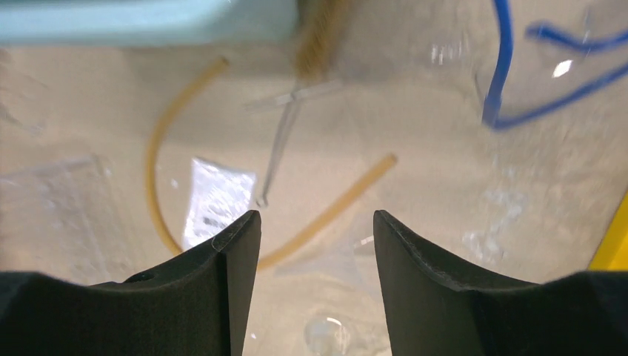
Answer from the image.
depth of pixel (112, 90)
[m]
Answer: 0.285 m
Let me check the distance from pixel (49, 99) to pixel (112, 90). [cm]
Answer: 7.1 cm
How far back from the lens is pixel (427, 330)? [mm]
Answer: 75 mm
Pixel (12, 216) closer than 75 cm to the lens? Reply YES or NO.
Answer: YES
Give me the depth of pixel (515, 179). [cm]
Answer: 23.8 cm
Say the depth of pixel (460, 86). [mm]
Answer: 232 mm
